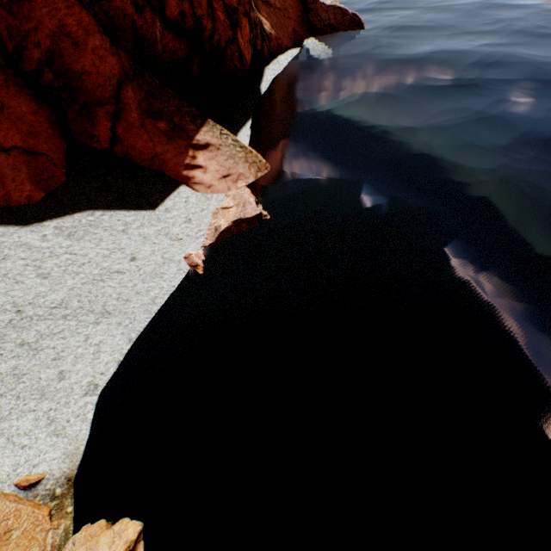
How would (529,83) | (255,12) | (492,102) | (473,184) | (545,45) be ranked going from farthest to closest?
(545,45)
(255,12)
(529,83)
(492,102)
(473,184)

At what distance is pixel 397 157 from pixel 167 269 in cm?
1081

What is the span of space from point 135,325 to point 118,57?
10436 mm

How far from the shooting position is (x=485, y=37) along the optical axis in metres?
21.3

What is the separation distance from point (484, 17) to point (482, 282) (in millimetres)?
30952

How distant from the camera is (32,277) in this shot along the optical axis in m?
7.73

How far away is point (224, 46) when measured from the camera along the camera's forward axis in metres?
16.2

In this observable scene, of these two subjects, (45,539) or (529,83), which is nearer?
(45,539)

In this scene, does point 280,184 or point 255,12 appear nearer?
point 280,184

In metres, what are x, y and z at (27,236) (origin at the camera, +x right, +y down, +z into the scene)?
(-7.38, -1.17, 8.22)

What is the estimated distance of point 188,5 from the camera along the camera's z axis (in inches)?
554

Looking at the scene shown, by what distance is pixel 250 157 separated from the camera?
475 inches

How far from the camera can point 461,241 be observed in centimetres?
912

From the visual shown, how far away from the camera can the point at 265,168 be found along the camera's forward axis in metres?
12.2

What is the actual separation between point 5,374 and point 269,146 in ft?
41.4

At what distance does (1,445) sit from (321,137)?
50.4 ft

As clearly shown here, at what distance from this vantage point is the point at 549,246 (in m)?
8.77

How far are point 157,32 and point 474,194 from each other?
646 inches

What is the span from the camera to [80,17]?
9.91 meters

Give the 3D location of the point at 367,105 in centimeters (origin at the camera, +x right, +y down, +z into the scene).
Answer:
(515, -954, 1546)

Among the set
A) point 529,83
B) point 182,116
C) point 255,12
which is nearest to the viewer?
point 182,116

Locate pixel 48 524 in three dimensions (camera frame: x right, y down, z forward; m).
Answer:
(-4.34, 4.77, 5.27)

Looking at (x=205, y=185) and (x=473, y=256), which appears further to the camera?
(x=205, y=185)
